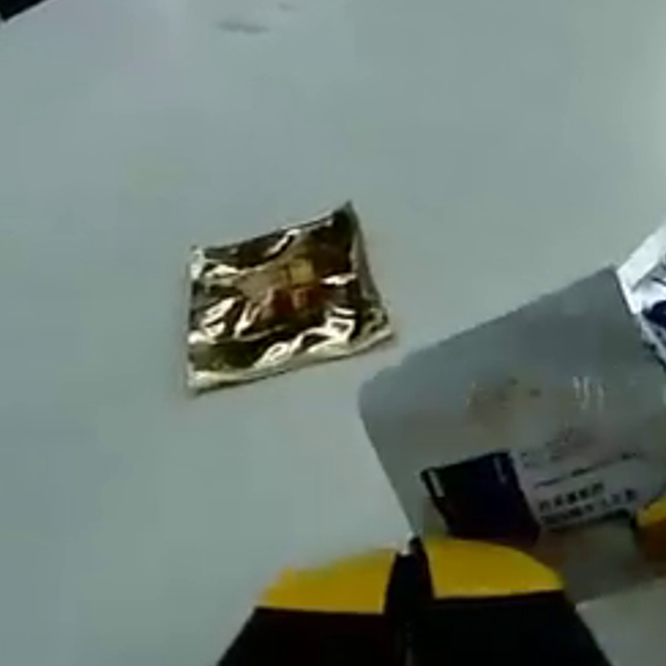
How wide must the gripper open to fit around the gold packet, in mm?
=> 63 mm
What's the z-distance of the gold packet from the camera, in mm?
=> 186 mm
